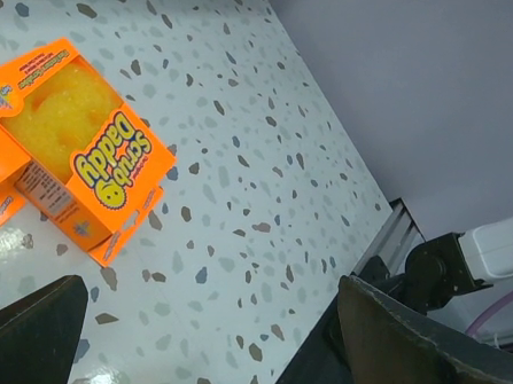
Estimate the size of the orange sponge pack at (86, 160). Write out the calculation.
True size ≈ 15.5 cm
Edges: (0, 66), (141, 220)
Size in pixels = √((141 - 0)² + (220 - 66)²) = 209 px
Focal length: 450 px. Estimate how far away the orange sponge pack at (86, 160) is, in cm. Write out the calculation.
Depth = focal length × true size / size in pixels = 450 × 15.5 / 209 = 33.4 cm
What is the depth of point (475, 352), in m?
0.082
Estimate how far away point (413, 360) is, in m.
0.088
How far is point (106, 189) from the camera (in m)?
0.321
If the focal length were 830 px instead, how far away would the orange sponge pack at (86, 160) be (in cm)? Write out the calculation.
Depth = focal length × true size / size in pixels = 830 × 15.5 / 209 = 61.6 cm
